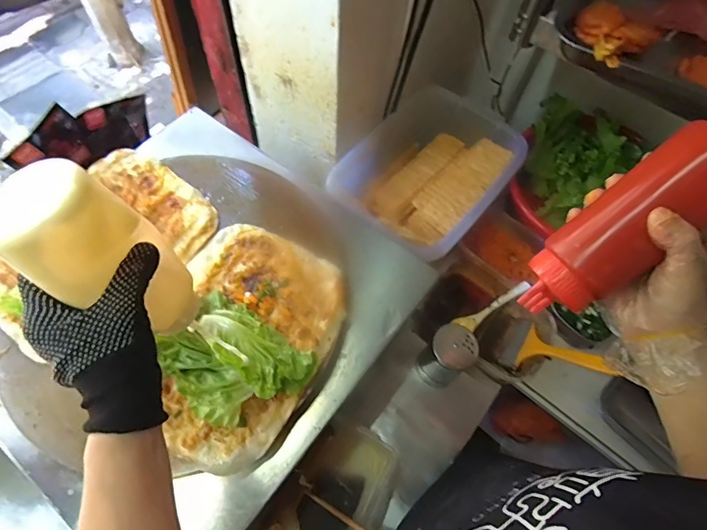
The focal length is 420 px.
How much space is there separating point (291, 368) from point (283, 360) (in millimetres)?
12

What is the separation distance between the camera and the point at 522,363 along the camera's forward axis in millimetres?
674

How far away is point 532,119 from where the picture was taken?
87.6 centimetres

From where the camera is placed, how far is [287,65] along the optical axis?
63.0cm

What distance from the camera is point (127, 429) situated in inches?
10.74

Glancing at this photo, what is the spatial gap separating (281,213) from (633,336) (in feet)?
1.408

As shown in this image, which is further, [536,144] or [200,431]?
[536,144]

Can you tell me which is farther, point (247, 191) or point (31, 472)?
point (247, 191)

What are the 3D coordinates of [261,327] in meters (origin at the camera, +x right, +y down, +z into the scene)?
(-0.099, 0.067, 0.448)

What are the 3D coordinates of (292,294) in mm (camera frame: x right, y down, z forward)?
(-71, 34, 489)

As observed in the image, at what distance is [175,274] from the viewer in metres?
0.341

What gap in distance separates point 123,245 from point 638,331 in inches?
15.67

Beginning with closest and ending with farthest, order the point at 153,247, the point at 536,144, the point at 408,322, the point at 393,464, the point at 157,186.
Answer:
1. the point at 153,247
2. the point at 157,186
3. the point at 393,464
4. the point at 408,322
5. the point at 536,144

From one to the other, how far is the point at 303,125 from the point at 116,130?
0.936 feet

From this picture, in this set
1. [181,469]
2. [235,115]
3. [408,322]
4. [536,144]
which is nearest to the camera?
[181,469]

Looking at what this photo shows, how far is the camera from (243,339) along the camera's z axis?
428mm

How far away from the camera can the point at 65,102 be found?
218.0 centimetres

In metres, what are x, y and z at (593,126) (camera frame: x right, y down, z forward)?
(0.423, -0.245, 0.737)

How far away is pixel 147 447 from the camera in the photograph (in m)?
0.282

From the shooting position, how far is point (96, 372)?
10.63 inches

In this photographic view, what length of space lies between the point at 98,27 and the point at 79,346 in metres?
2.636

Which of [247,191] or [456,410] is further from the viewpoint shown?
[456,410]

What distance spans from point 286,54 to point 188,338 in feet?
1.422
